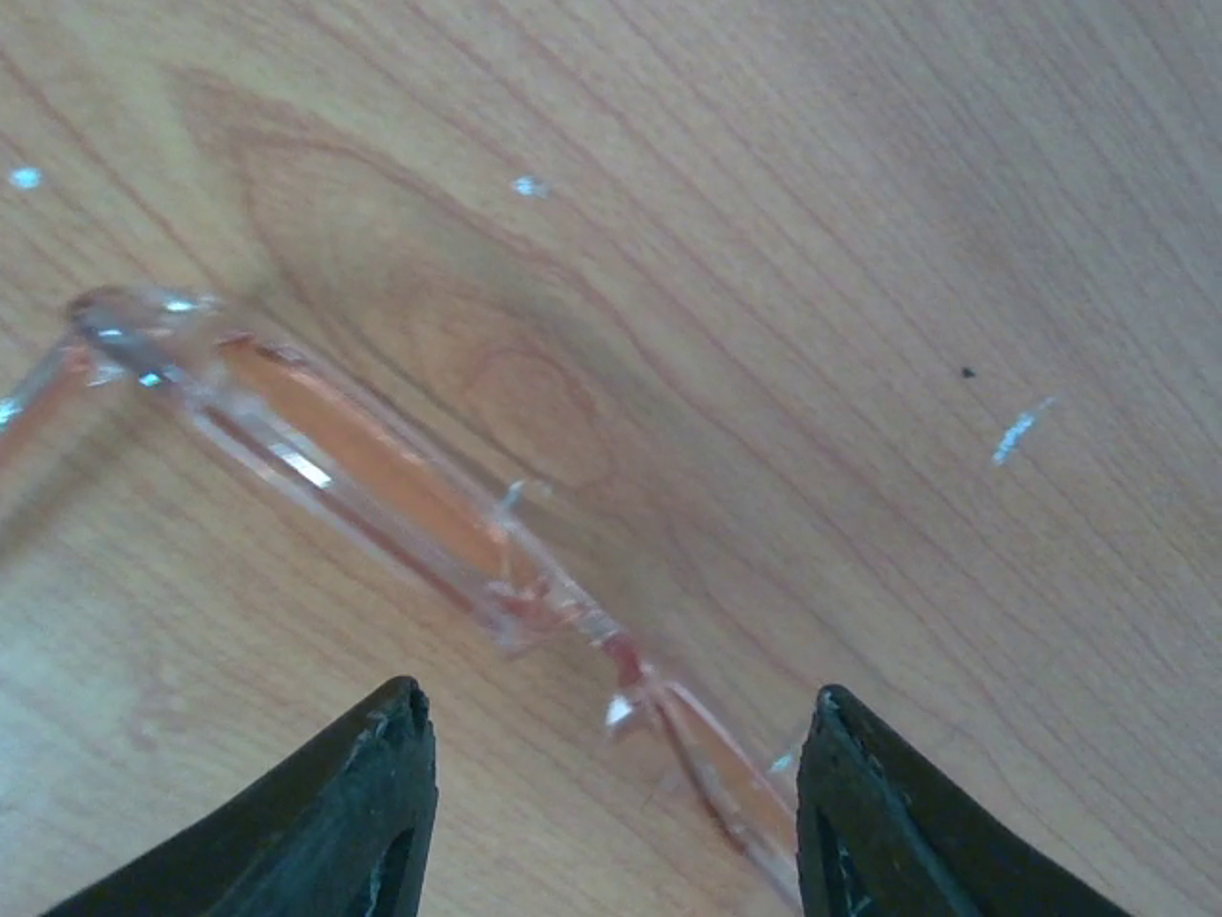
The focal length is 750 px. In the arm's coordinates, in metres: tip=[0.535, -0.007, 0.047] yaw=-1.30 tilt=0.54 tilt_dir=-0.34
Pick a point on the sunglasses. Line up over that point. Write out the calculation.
Sunglasses: at (384, 480)
Where the gripper would land: (561, 640)
Error right in the picture ~ -0.029 m
Error up in the picture ~ 0.028 m
Picture right, in the arm's axes = (cos(yaw), sin(yaw)) = (cos(-1.30), sin(-1.30)) = (0.267, -0.964)
Picture up, in the arm's axes = (-sin(yaw), cos(yaw)) = (0.964, 0.267)
Move = error right * picture right + error up * picture up = -0.029 * (0.267, -0.964) + 0.028 * (0.964, 0.267) = (0.019, 0.035) m
Goal = tip + move = (0.535, -0.007) + (0.019, 0.035) = (0.554, 0.028) m
Distance to move = sqrt(0.019**2 + 0.035**2) = 0.040 m
Lined up before moving (within 0.02 m)? 0.040 >= 0.02, so no
